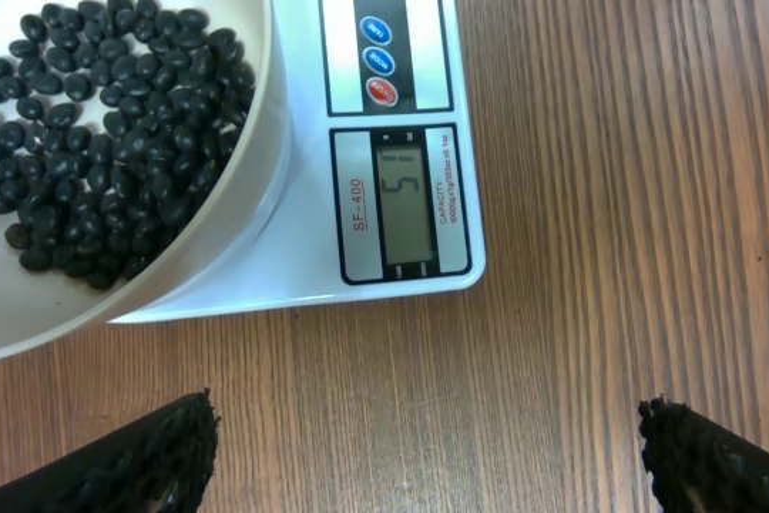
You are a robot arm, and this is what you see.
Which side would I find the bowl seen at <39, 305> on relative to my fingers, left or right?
Left

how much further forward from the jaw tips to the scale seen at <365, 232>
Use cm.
11.2 centimetres

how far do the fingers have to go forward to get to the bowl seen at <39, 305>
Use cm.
6.5 centimetres

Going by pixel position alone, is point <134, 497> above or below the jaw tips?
Below

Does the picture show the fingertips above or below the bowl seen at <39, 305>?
Below

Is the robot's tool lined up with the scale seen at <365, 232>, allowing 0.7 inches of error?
No

